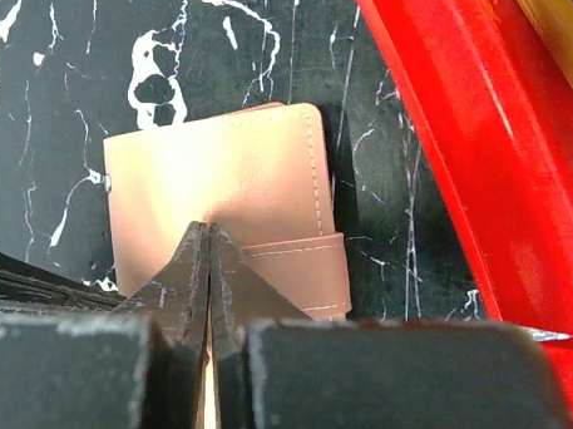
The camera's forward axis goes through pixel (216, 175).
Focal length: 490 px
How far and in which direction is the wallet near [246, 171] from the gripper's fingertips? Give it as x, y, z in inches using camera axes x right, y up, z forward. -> (0.4, 0.8, 0.0)
